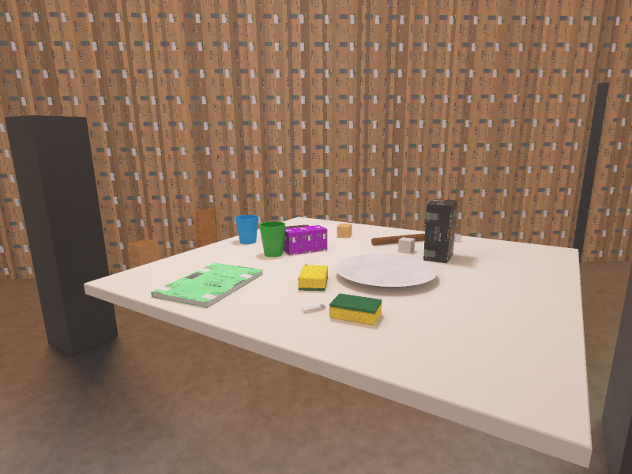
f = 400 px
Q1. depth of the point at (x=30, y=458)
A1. 165.9 cm

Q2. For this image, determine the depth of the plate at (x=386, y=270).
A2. 106.7 cm

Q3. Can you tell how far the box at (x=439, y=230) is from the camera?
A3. 112.0 cm

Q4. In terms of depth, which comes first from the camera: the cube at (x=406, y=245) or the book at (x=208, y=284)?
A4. the book

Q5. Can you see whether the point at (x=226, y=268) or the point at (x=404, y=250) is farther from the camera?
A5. the point at (x=404, y=250)

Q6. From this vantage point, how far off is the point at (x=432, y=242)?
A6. 113.8 cm

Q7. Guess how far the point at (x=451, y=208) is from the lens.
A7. 109.5 cm

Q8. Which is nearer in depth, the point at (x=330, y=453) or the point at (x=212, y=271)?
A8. the point at (x=212, y=271)

